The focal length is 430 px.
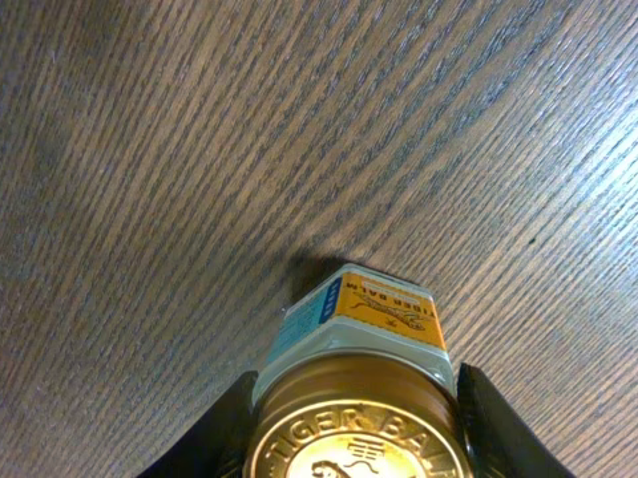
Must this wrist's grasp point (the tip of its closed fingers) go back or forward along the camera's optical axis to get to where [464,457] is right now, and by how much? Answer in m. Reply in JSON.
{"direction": "back", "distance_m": 0.027}

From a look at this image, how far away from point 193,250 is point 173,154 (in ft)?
0.09

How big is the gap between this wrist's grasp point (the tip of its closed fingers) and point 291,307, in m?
0.03

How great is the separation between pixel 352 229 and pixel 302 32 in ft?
0.16

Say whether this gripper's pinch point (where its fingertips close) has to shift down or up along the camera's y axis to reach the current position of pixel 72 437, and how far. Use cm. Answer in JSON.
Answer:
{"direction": "down", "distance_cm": 3.2}

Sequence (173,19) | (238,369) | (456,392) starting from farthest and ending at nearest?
(238,369), (173,19), (456,392)

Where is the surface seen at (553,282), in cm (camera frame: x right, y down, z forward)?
(6.1, 1.1, 11.0)

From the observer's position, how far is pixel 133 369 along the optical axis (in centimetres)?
13.5

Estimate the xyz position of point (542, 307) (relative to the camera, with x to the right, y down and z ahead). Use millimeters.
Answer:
(60, 18, 112)

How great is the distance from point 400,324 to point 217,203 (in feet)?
0.19

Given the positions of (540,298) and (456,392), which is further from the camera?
(540,298)

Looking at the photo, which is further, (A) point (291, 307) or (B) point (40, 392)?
(B) point (40, 392)

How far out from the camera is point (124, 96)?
0.11 m

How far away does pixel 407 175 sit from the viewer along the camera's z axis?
10.6 centimetres

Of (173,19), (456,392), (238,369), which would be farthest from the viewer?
(238,369)

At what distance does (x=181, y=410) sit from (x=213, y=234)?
2.41 inches

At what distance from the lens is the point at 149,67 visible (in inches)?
4.16

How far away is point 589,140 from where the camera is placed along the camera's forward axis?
0.321 ft

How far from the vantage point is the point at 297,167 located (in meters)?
0.11

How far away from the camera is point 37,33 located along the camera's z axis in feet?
0.35

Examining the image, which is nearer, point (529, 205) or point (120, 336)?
point (529, 205)

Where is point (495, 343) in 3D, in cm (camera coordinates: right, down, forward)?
(4.9, 2.9, 11.7)

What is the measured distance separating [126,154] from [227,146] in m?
0.03

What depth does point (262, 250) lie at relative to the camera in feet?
0.39

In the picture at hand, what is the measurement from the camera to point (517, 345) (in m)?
0.12

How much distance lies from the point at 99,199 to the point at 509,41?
0.11 meters

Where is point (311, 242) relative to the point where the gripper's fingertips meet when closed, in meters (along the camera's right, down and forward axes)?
(-0.006, -0.034, 0.020)
